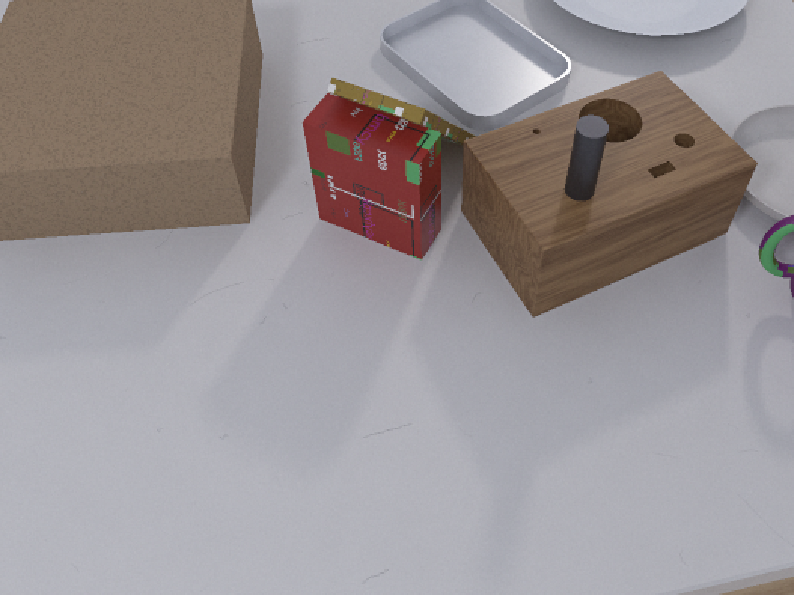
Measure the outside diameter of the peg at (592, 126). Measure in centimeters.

1.9

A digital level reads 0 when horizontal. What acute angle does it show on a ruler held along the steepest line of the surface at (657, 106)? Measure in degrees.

0

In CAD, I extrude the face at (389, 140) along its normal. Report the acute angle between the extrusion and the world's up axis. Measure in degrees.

0

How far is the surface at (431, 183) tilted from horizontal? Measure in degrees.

90

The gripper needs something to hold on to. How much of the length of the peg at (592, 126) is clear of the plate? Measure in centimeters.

5.7

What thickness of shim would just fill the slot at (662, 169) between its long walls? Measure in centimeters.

0.9

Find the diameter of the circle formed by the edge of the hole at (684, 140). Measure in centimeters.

1.4

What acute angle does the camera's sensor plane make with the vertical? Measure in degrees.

56

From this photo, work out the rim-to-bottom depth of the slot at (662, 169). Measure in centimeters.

1.2

